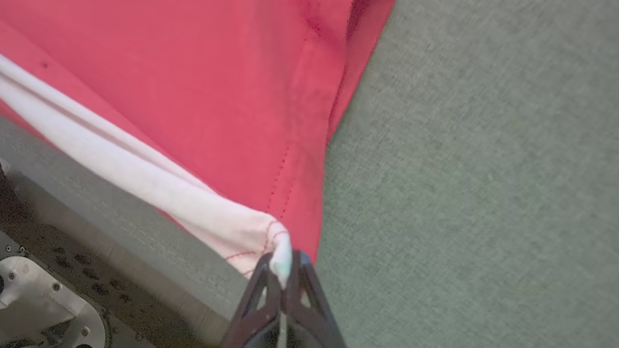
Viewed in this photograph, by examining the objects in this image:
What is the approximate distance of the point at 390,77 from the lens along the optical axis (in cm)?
16.2

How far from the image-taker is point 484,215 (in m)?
0.155

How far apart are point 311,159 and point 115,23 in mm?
115

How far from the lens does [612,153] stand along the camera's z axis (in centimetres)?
15.3

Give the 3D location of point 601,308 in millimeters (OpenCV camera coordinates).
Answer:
(121, 55, 148)

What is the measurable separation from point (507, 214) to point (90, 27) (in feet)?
0.682

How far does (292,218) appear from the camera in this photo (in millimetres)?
150

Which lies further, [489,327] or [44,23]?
[44,23]

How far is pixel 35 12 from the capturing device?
0.175 m

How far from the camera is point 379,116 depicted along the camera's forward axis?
161 mm

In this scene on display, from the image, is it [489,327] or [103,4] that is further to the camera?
[103,4]

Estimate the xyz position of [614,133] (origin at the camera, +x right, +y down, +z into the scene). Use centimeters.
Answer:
(12.2, -1.6, 15.4)

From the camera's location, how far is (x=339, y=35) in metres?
0.157

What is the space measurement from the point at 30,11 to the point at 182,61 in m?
0.084

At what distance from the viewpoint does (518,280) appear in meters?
0.152

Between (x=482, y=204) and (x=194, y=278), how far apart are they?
139mm

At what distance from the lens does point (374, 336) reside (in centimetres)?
15.8

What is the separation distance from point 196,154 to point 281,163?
4.0cm

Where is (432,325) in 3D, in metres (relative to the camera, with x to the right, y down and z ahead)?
(0.055, 0.067, 0.155)

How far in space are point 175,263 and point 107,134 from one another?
7.2 cm

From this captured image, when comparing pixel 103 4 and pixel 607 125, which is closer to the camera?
pixel 607 125
